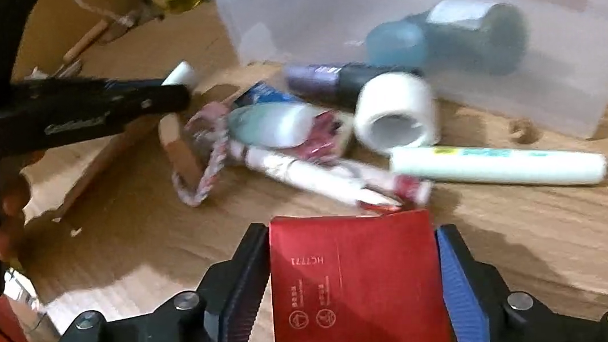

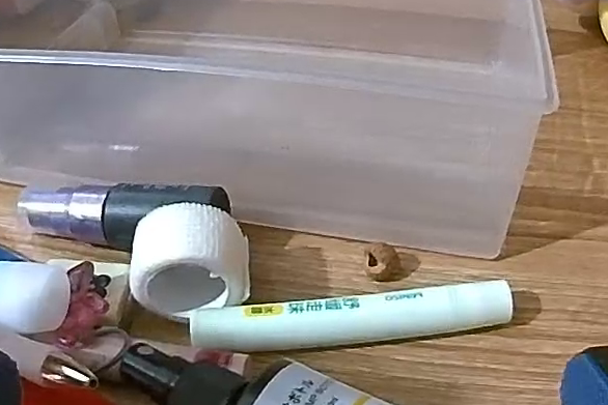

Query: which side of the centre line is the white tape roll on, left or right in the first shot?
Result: right
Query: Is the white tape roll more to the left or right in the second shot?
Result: left
